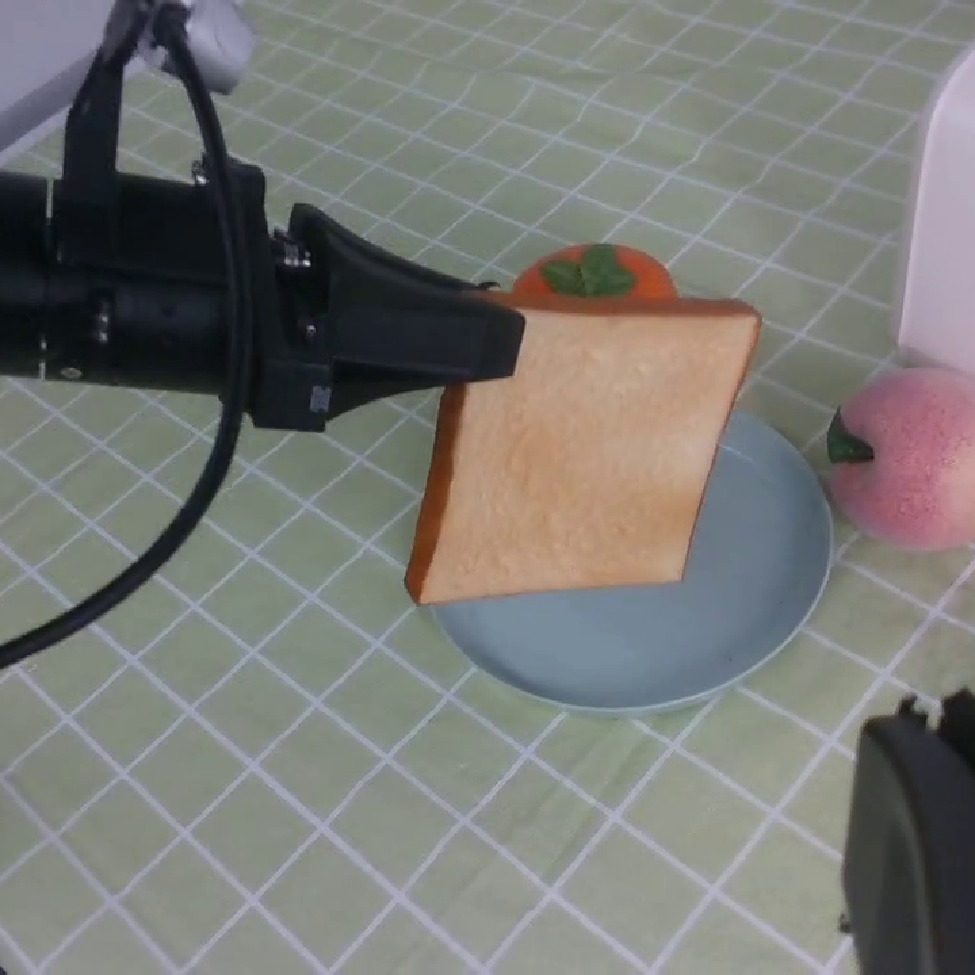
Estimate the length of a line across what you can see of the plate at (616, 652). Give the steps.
Actual span: about 16.9 cm
Edges: (514, 689), (822, 491)
Span in pixels = sqrt((822 - 514)^2 + (689 - 491)^2) = 366 px
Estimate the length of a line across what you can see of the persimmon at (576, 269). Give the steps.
Actual span: about 7.2 cm
Edges: (527, 268), (668, 271)
Span in pixels = sqrt((668 - 527)^2 + (271 - 268)^2) = 141 px
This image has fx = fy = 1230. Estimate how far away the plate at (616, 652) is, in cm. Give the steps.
Depth = focal length * actual span / span in pixels = 1230 * 16.9 / 366 = 56.8 cm
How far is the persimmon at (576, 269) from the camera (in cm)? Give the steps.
Depth = focal length * actual span / span in pixels = 1230 * 7.2 / 141 = 62.8 cm
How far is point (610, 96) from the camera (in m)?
0.85
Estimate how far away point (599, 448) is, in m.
0.43
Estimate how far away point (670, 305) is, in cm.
42.8
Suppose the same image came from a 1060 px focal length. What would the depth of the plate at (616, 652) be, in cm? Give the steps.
Depth = focal length * actual span / span in pixels = 1060 * 16.9 / 366 = 48.9 cm
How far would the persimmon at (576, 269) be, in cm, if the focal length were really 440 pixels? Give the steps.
Depth = focal length * actual span / span in pixels = 440 * 7.2 / 141 = 22.5 cm
